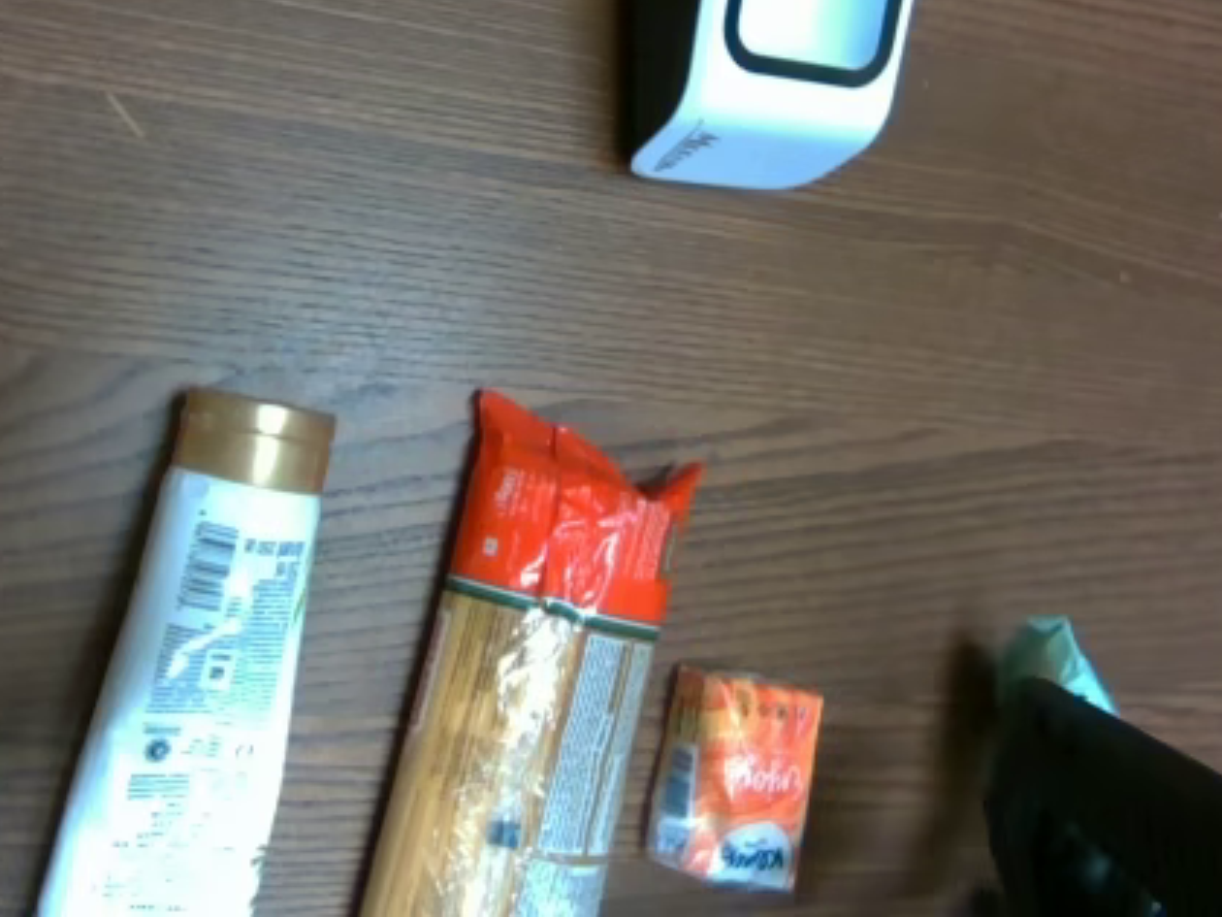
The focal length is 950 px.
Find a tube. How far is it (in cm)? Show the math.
Location: (173, 796)
Endpoints: (114, 649), (293, 689)
Span in the image = √((293 − 114)² + (689 − 649)²) = 183 px
Actual span ≈ 5.6 cm
Distance from the camera = focal length × actual span / span in the image = 950 × 5.6 / 183 = 29.1 cm
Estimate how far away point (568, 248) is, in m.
0.38
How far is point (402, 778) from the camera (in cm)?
32.5
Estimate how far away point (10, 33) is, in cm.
31.0
